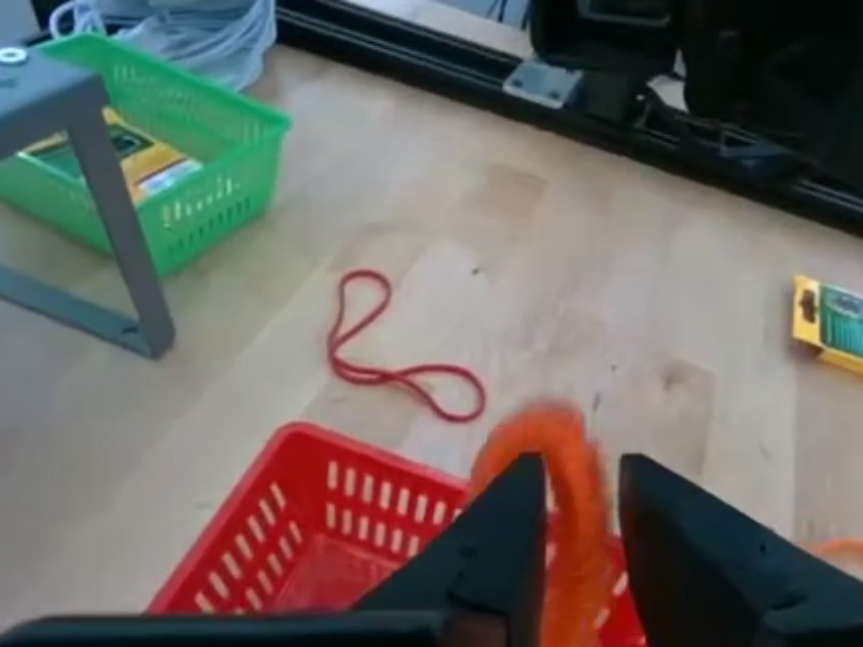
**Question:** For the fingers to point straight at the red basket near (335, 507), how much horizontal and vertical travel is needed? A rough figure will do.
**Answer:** 82 millimetres to the left; 79 millimetres down

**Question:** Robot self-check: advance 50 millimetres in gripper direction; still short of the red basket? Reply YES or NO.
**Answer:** YES

